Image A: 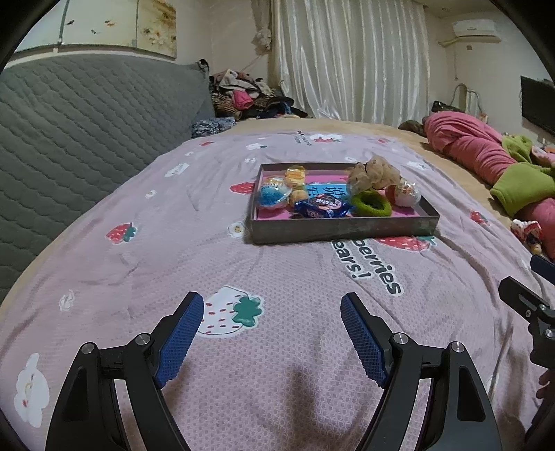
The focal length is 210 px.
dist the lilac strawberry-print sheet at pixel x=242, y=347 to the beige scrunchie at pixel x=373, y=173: 0.311 meters.
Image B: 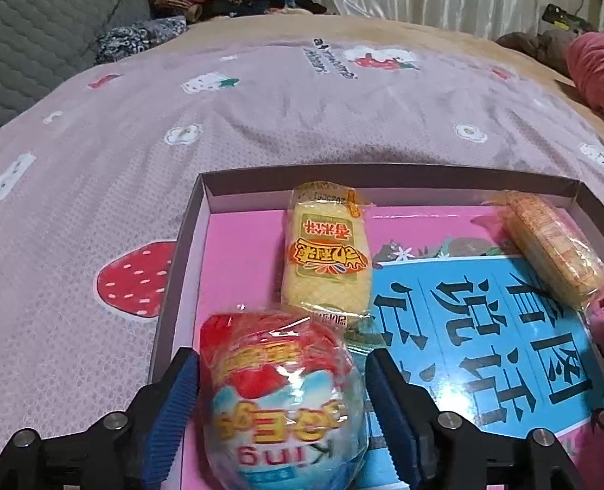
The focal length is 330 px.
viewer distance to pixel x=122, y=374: 0.132 meters.
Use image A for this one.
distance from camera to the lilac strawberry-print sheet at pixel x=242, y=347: 0.163 meters.
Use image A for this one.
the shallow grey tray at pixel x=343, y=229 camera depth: 0.286 meters.
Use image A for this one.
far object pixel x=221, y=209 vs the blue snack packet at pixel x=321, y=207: Pixel x=221, y=209.
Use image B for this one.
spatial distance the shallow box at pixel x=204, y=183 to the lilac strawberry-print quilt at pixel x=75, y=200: 0.121 meters.
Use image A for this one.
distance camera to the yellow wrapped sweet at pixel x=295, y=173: 0.419 meters.
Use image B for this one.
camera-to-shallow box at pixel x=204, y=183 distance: 0.197 meters.
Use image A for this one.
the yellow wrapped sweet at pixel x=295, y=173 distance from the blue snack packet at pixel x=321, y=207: 0.145 meters.
